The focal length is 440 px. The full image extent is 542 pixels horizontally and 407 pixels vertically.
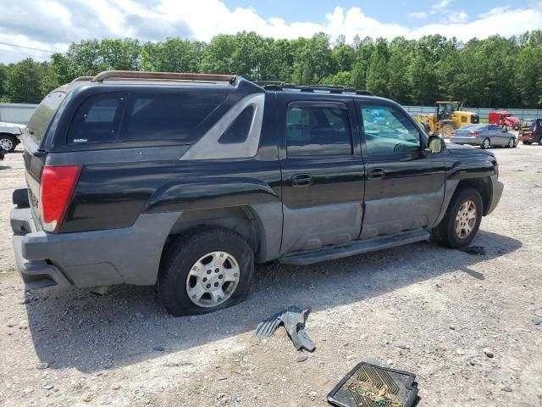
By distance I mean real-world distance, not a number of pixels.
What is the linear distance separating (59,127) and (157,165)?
735 mm

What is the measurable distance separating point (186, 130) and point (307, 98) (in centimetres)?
133

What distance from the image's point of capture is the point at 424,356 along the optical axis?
3.35 m

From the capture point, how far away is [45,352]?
10.7ft

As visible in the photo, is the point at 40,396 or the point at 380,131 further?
the point at 380,131

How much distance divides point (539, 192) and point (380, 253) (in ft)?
22.1

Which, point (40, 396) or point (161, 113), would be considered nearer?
point (40, 396)

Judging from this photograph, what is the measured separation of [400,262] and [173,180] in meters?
3.12

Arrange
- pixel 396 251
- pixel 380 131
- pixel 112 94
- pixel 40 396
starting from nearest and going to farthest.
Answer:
pixel 40 396 → pixel 112 94 → pixel 380 131 → pixel 396 251

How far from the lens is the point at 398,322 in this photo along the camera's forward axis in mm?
3846

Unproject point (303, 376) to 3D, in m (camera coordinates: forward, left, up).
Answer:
(3.07, -0.23, -1.20)

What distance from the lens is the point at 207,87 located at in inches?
148

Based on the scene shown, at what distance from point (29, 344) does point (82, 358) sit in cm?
49

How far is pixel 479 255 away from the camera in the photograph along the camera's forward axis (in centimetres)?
568

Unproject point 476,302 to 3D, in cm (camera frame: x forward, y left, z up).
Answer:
(429, -199, -96)

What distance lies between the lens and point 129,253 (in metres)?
3.39

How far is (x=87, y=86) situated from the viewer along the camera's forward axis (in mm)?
3307

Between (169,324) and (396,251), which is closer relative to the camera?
(169,324)

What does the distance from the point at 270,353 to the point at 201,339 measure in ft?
1.87

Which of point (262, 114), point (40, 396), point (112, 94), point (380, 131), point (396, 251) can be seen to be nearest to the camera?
point (40, 396)

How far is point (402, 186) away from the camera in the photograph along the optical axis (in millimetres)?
4918

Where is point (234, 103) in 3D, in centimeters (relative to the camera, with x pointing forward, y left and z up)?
(386, 32, 88)

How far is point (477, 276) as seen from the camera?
4941 millimetres
